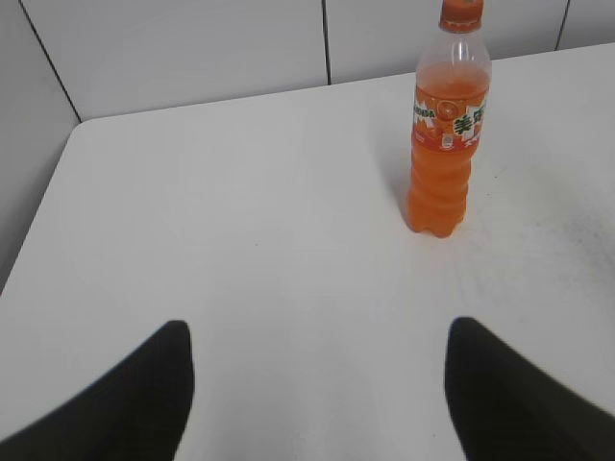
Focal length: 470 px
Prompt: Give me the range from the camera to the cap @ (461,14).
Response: approximately 0.353 meters

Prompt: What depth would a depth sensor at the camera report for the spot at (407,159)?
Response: approximately 0.603 meters

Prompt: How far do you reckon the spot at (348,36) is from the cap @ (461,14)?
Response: approximately 0.388 meters

